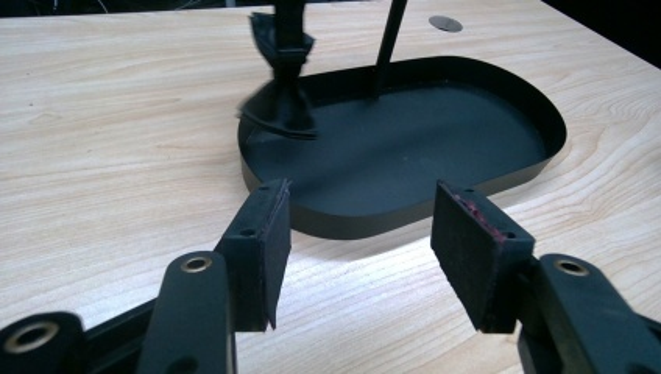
From the camera, how far is pixel (494, 343)? Use cm.
20.2 centimeters
From the camera, how far is pixel (147, 175)? Use cm.
24.7 centimeters
From the camera, how far is pixel (251, 360)? Use cm.
18.0 centimeters
From the camera, how far is pixel (148, 16)? Use cm.
39.0 centimeters
From the camera, how far is pixel (225, 175)? Use cm.
25.7 centimeters
From the camera, how far is pixel (287, 77)? Use cm.
23.4 centimeters
Where along the depth axis is pixel (180, 236), counting from the camera? Use cm.
22.0 centimeters
Quick check: how far is pixel (494, 343) from pixel (287, 77)? Use cm.
21.5 centimeters
